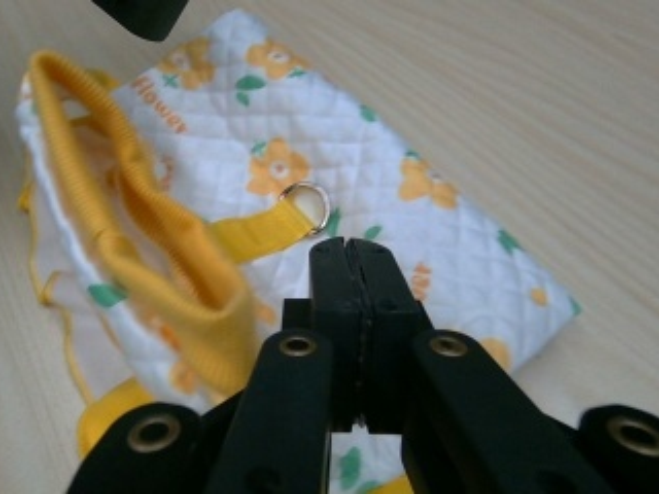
Input: Is the point at x=5, y=324 nearer the camera than the point at x=421, y=91, or is it the reverse?
Output: The point at x=5, y=324
Input: please estimate depth for the point at x=472, y=268
A rough figure will do.
Output: 162 mm
Input: Which is more close to camera, the point at x=120, y=79 or the point at x=186, y=71?
Output: The point at x=186, y=71
